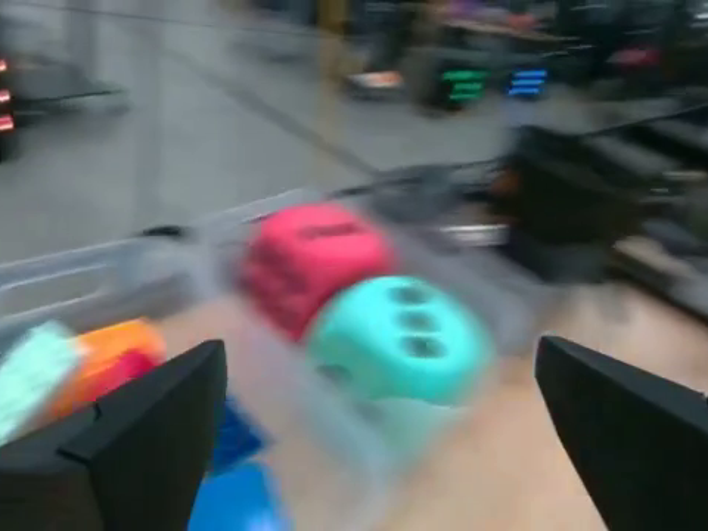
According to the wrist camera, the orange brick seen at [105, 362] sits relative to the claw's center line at 83mm down.
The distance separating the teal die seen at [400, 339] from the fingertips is 150mm.
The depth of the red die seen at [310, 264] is 304mm.
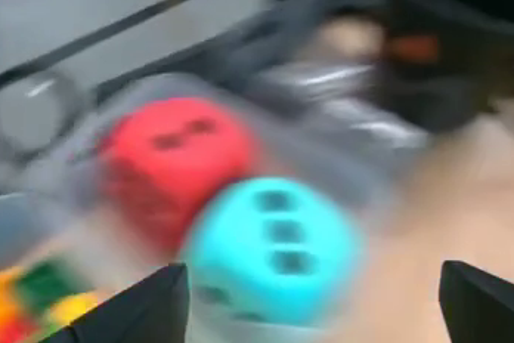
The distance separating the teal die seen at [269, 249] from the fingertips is 153mm.
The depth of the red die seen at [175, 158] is 292mm.
